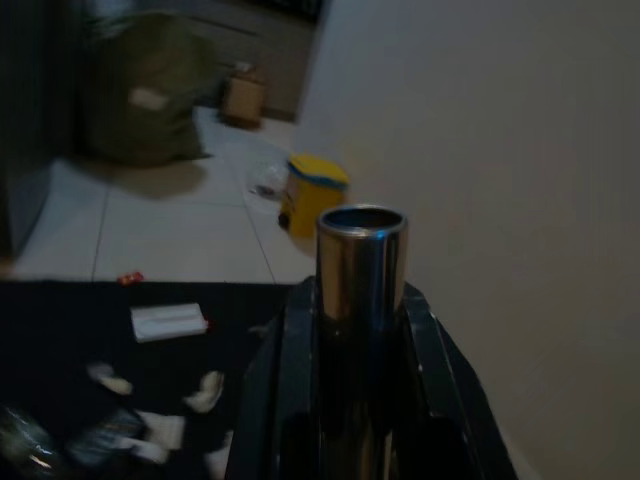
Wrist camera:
distance from camera to the point at (340, 264)? I need it in cm. Use a full sentence. From the look of it, the point at (340, 264) is 7.4 cm from the camera.
For this image, determine the depth of the point at (377, 306). I need it in cm. Use a full sentence. The estimated depth of the point at (377, 306) from the camera is 7.5 cm.
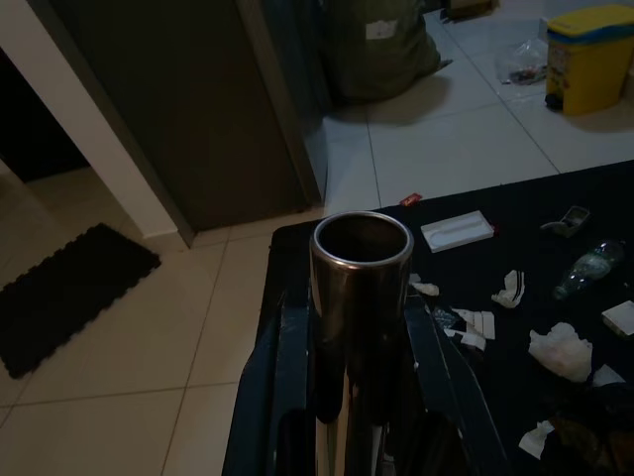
distance from camera to the point at (470, 359)? I need it in cm. Use a full sentence. From the look of it, the point at (470, 359) is 68.0 cm from the camera.
For this image, determine the depth of the point at (552, 43). I need it in cm. Use a full sentence. The estimated depth of the point at (552, 43) from the camera is 113.4 cm.
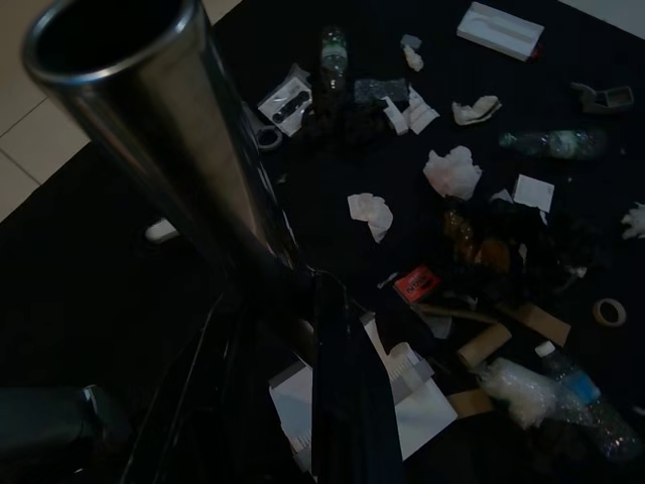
distance from camera to the point at (278, 421)? I need it in cm. Use a full sentence. From the look of it, the point at (278, 421) is 57.6 cm from the camera.
For this image, determine the depth of the point at (433, 57). I need it in cm. Use a full sentence. The estimated depth of the point at (433, 57) from the camera is 77.2 cm.
